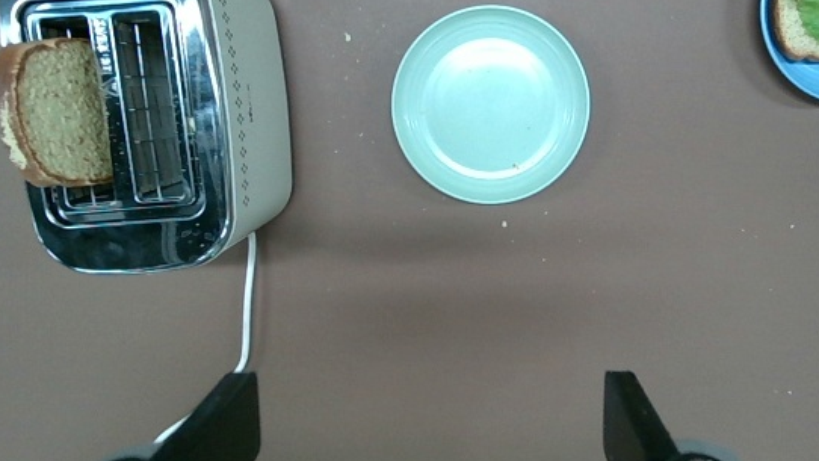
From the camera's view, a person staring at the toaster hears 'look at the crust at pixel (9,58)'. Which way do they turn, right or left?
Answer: Left.
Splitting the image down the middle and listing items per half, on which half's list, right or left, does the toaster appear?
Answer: Left.
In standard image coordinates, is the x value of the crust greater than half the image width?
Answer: No.
